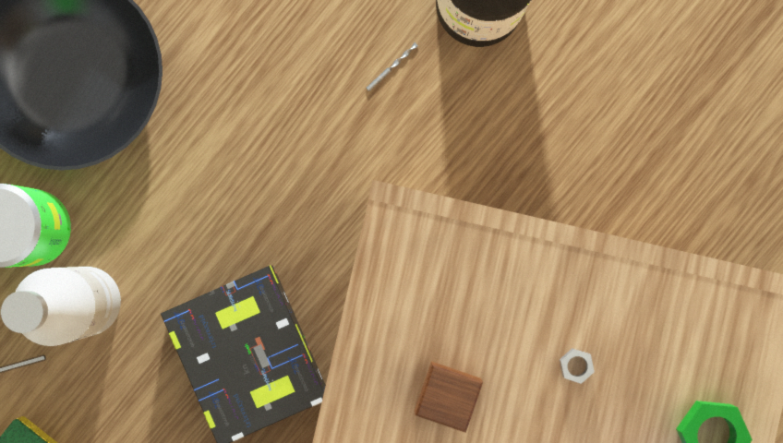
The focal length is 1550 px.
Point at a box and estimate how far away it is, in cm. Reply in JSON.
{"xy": [245, 355], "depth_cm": 128.5}
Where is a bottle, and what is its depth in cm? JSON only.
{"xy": [62, 305], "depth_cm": 116.0}
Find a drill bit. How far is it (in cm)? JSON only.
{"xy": [389, 69], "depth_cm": 133.3}
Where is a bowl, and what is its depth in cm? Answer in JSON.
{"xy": [75, 79], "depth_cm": 133.3}
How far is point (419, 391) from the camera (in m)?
0.986
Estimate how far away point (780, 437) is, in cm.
133.1
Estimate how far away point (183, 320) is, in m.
1.286
